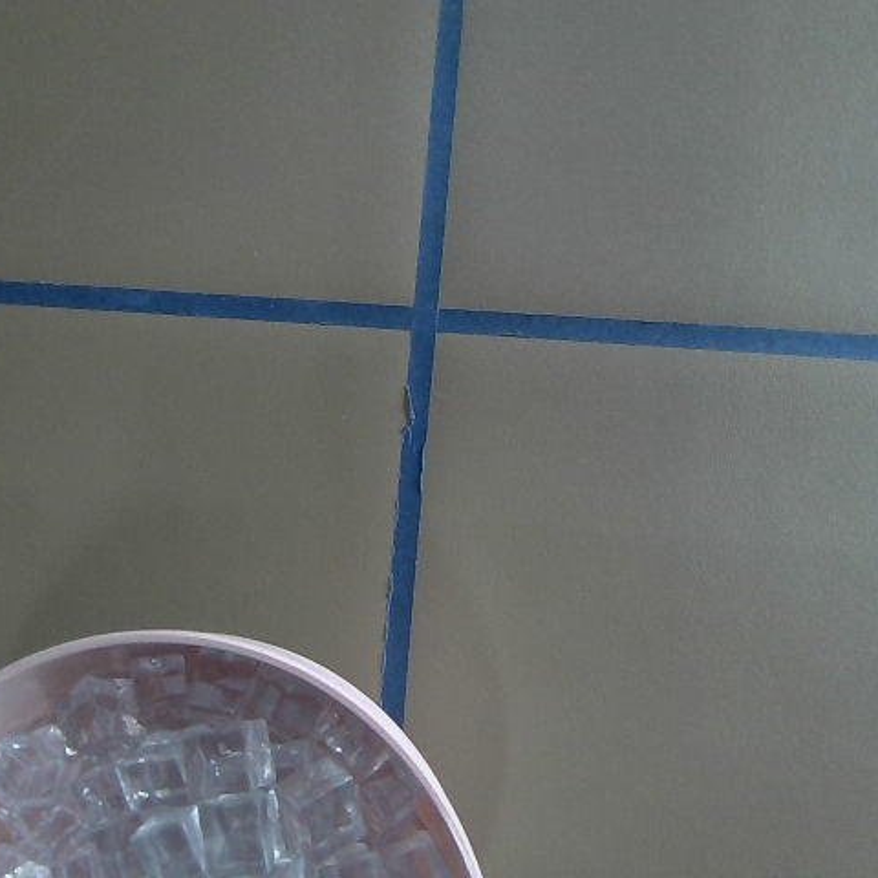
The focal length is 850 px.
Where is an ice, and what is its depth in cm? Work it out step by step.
Location: (26, 767)
Edges: (12, 735), (37, 798)
Apparent size = sqrt((37 - 12)**2 + (798 - 735)**2) = 68 px
Actual size ~ 2.4 cm
Depth = focal length * actual size / apparent size = 850 * 2.4 / 68 = 30.0 cm
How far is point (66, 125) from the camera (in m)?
0.36
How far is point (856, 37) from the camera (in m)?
0.34
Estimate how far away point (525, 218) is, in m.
0.34
